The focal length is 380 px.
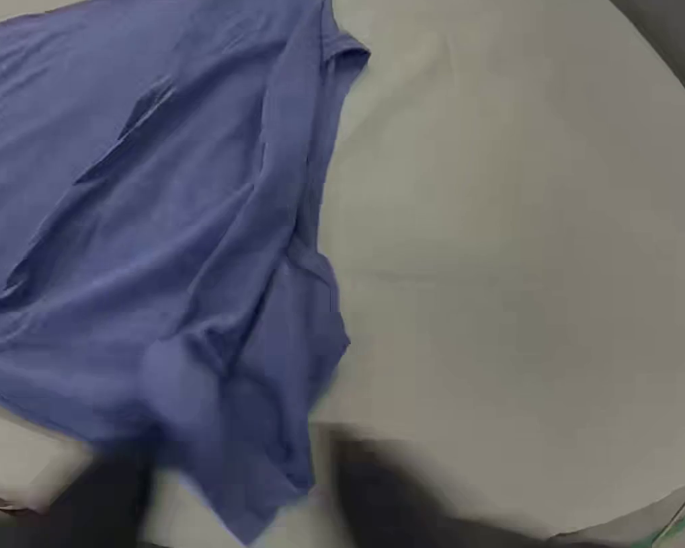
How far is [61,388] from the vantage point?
0.143m

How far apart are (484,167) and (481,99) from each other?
73 millimetres

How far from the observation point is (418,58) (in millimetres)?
280

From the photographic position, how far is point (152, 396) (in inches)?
5.67

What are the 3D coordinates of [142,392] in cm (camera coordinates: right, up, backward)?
(-8.5, -5.3, -14.7)

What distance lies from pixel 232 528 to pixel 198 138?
209 mm

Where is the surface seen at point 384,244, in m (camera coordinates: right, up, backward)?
(0.022, 0.015, -0.204)

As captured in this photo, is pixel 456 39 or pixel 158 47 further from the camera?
pixel 456 39

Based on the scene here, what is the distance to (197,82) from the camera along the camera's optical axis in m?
0.222

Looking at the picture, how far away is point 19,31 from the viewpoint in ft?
0.785

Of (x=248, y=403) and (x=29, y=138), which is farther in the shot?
(x=29, y=138)

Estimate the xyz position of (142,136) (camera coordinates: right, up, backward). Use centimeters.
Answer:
(-11.8, 8.5, -19.9)

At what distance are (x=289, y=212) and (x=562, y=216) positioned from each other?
186 millimetres

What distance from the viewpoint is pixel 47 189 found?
0.178 m

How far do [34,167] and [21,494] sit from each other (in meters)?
0.200

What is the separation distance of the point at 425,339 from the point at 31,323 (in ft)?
0.666

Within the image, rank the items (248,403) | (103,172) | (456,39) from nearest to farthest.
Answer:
1. (248,403)
2. (103,172)
3. (456,39)

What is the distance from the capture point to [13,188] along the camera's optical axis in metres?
0.173

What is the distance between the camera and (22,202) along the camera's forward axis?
172 mm

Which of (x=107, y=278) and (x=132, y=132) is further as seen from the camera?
(x=132, y=132)

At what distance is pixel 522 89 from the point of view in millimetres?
292

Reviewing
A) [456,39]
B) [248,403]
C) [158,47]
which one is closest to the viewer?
[248,403]

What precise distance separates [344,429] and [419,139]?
0.587ft
